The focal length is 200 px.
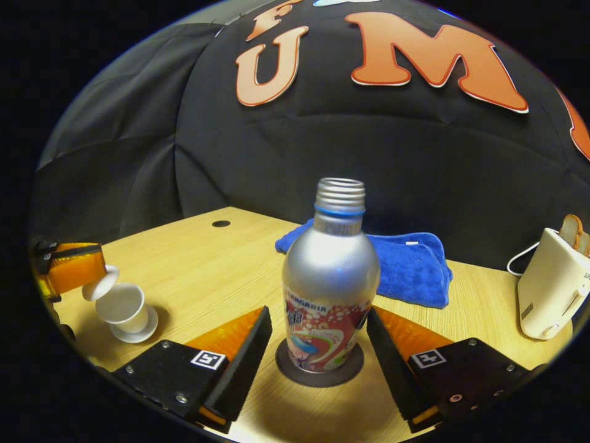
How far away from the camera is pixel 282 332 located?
0.198 m

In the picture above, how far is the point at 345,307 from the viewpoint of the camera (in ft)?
0.304

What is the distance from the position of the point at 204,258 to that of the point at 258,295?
166 mm

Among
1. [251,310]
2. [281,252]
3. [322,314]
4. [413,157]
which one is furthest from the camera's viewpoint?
[281,252]

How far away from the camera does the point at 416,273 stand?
0.851 ft

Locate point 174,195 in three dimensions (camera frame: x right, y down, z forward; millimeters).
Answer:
(-535, -129, 749)

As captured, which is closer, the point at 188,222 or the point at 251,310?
the point at 251,310

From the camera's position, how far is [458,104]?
0.179 meters

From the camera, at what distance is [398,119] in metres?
0.266

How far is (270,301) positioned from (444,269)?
0.958ft

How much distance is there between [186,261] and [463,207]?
1.767ft

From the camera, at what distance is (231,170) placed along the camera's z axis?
595mm

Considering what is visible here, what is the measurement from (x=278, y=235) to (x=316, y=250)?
377mm

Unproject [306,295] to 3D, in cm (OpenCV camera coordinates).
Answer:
(0.5, 4.3, 9.5)

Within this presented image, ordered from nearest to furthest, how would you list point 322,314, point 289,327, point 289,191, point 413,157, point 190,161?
point 322,314, point 289,327, point 413,157, point 289,191, point 190,161

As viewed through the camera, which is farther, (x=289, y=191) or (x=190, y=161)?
(x=190, y=161)

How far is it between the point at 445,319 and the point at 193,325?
1.099 ft

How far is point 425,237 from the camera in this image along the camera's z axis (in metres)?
0.324

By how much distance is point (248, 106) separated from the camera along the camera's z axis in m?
0.459

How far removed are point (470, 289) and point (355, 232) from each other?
1.058ft

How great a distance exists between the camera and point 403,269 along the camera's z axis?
0.274m

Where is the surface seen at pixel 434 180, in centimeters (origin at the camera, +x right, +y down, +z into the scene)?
(24.2, -8.4, 27.7)

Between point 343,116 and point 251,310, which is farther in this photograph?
point 343,116
